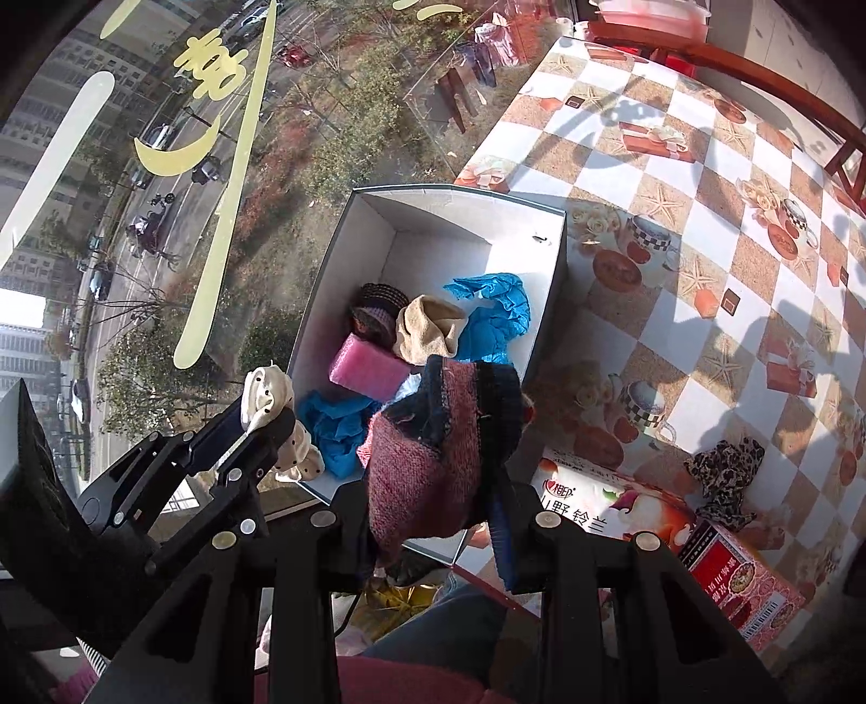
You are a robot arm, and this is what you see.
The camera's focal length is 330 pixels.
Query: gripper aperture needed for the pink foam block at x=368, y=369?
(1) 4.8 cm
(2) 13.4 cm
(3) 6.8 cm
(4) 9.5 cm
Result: 1
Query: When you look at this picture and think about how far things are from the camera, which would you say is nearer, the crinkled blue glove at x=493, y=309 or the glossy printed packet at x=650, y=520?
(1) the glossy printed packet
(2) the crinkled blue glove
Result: 1
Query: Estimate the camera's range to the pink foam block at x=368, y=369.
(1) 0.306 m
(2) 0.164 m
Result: 1
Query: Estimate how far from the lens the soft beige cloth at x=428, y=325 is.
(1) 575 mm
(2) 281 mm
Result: 2
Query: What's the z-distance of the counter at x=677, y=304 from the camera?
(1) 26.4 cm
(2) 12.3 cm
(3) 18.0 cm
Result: 1
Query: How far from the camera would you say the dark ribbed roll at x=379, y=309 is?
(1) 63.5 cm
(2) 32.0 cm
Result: 2
